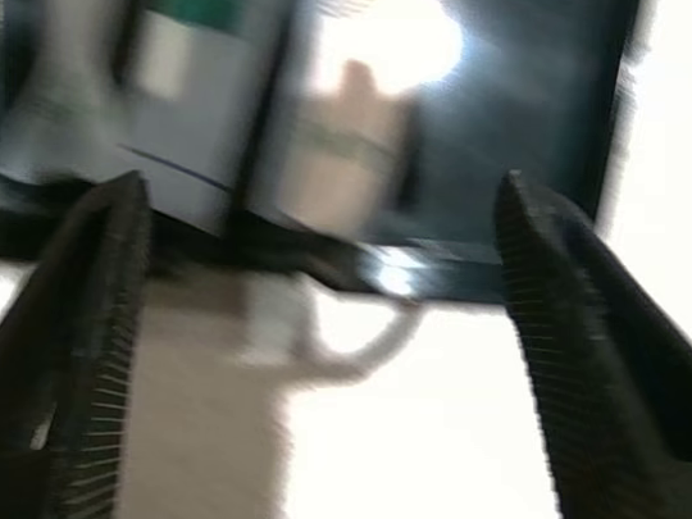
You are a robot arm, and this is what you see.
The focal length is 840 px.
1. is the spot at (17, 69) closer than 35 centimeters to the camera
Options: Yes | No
Yes
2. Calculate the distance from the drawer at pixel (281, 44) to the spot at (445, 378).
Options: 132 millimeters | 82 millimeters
132 millimeters
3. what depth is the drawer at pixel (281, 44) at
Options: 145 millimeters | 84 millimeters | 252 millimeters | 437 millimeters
252 millimeters
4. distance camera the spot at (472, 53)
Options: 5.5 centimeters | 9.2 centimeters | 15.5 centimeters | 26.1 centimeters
26.1 centimeters
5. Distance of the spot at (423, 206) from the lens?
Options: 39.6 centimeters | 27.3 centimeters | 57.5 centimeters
27.3 centimeters
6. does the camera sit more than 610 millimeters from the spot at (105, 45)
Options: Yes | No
No
